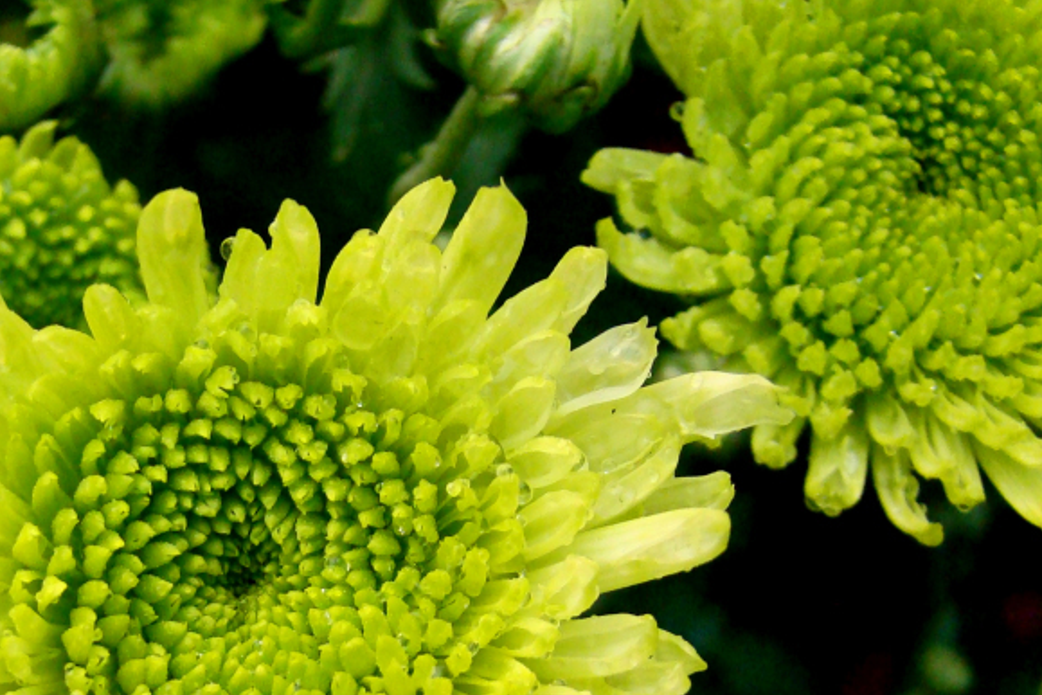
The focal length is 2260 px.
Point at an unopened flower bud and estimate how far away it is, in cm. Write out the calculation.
Location: (538, 36)
Opposite edges: (436, 2), (630, 71)
Apparent size = √((630 − 436)² + (71 − 2)²) = 206 px
Physical size ≈ 1.5 cm
Depth = focal length × physical size / apparent size = 2260 × 1.5 / 206 = 16.5 cm
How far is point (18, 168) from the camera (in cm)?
17.1
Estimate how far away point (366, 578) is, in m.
0.15
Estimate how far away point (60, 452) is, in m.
0.15
